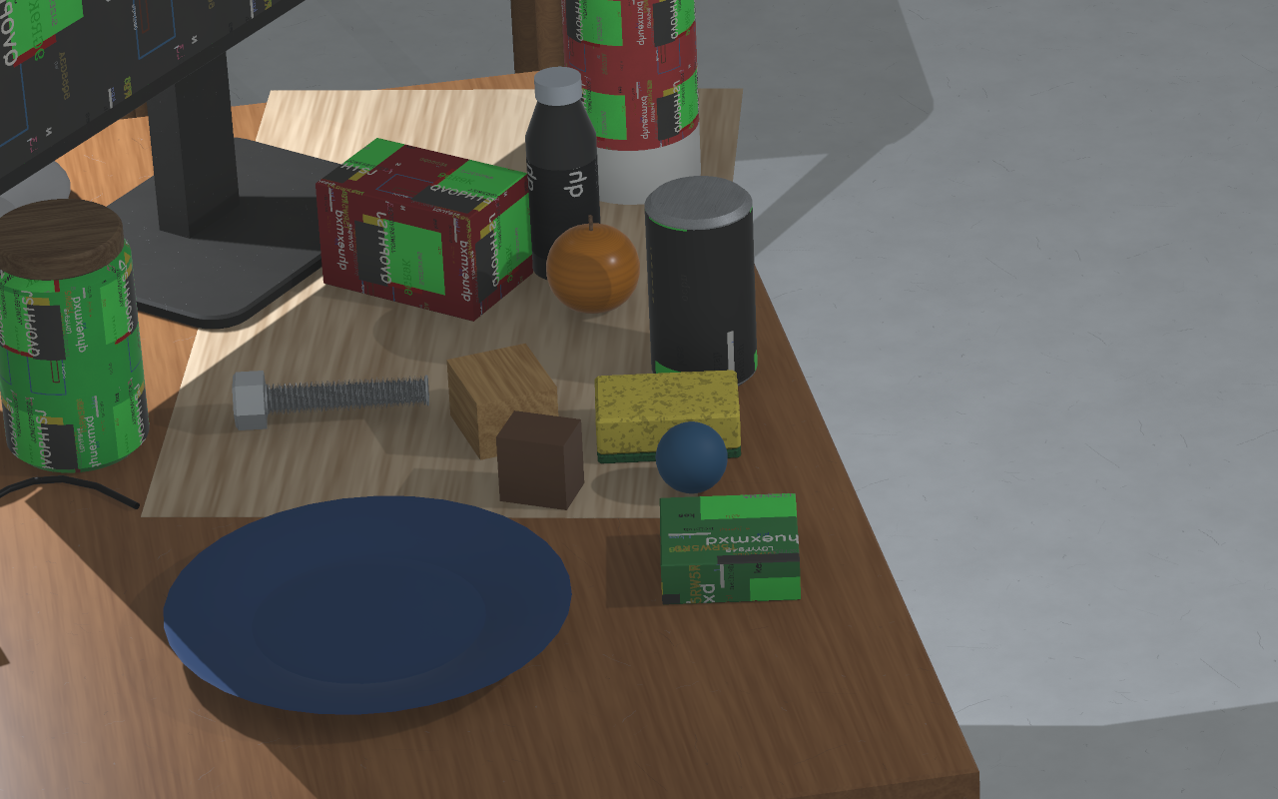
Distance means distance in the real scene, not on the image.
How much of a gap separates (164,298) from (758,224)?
1.60 metres

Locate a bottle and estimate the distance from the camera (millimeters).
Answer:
[559, 162], 3037 millimeters

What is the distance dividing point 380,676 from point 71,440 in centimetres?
31.0

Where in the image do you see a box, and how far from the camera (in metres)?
[424,229], 3.024 metres

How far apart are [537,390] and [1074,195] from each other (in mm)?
1827

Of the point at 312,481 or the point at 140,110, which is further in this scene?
the point at 140,110

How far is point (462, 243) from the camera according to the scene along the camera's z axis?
118.61 inches

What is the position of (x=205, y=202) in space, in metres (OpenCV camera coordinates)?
(-0.285, -0.130, 3.137)

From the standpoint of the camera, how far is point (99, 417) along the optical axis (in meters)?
2.87

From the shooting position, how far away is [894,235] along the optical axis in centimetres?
457.4

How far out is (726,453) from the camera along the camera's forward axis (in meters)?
2.83

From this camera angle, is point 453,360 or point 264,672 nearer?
point 264,672

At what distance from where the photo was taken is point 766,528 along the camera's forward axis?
275.4 centimetres

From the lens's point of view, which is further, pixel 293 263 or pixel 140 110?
pixel 140 110

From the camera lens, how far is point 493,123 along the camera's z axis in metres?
3.28

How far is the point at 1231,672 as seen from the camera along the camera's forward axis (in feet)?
12.77

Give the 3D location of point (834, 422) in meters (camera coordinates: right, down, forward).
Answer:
(0.175, 0.021, 4.268)

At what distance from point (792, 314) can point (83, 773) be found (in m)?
1.91

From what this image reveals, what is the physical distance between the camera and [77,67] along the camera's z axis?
296.7 cm
